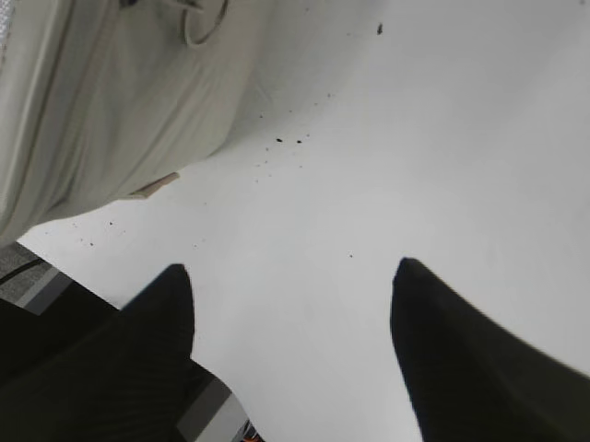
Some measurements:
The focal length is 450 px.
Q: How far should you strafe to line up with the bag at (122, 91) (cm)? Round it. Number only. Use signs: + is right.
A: -5
